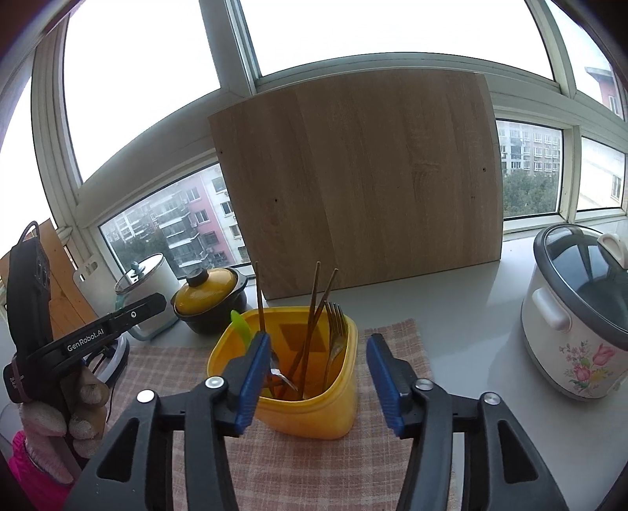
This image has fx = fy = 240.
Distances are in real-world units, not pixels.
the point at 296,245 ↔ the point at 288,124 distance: 0.23 metres
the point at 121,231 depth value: 0.61 metres
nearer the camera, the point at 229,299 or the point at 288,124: the point at 288,124
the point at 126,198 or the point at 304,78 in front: the point at 304,78
